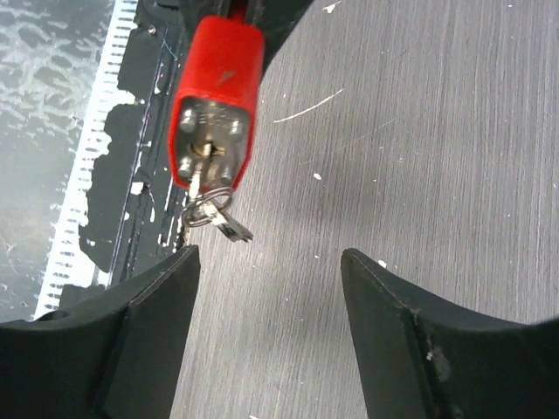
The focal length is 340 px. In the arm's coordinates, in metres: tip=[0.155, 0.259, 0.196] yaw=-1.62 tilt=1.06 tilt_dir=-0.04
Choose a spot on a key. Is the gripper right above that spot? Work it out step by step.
Key: pixel (214, 205)
Spot straight below the gripper: (275, 267)
Offset right in the picture ≈ -0.012 m
Offset up in the picture ≈ 0.007 m
Picture right, in the arm's axes = (cos(yaw), sin(yaw)) = (cos(-1.62), sin(-1.62)) = (-0.049, -0.999)
Picture up, in the arm's axes = (-sin(yaw), cos(yaw)) = (0.999, -0.049)
Move = offset right × picture right + offset up × picture up = -0.012 × (-0.049, -0.999) + 0.007 × (0.999, -0.049) = (0.008, 0.012) m
New position = tip + move = (0.155, 0.259) + (0.008, 0.012) = (0.163, 0.271) m
Distance to move = √(0.008² + 0.012²) = 0.014 m
Lined up (within 0.02 m)? 0.014 < 0.02, so yes
